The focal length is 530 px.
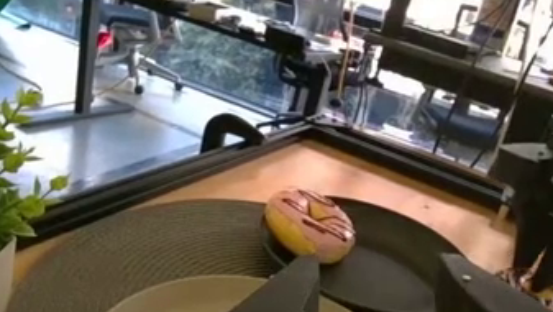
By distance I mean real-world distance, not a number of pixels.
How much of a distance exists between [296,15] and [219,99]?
0.811 m

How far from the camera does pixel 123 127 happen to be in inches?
131.35

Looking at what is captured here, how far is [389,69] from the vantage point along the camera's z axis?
1.154 meters

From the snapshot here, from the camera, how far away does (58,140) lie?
2.937m

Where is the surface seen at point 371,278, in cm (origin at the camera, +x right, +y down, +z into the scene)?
(8.4, 10.8, 45.8)

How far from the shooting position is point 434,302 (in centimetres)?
43.8

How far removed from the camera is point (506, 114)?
101.3 cm

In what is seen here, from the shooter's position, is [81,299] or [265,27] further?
[265,27]

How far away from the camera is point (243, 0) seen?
3.694 m

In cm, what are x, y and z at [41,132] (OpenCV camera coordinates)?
(-124.7, -12.2, 300.0)

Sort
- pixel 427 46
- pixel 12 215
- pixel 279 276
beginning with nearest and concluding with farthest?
1. pixel 279 276
2. pixel 12 215
3. pixel 427 46

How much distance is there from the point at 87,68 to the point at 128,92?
1.864 feet

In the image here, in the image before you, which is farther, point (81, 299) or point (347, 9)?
point (347, 9)

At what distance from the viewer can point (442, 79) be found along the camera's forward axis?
109.3 centimetres

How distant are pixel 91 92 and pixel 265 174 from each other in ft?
9.742

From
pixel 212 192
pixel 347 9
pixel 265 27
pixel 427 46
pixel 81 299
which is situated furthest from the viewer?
pixel 347 9

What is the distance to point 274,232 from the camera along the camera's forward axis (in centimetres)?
44.8

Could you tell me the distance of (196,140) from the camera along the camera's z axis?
3.432 metres

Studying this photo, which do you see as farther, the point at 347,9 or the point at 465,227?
the point at 347,9

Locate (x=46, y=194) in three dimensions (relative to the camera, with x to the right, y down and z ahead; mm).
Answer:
(-124, 21, 302)

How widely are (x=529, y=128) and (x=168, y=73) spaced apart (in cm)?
331.1

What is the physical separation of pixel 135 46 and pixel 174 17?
174.7cm

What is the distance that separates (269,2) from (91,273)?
3.427 meters
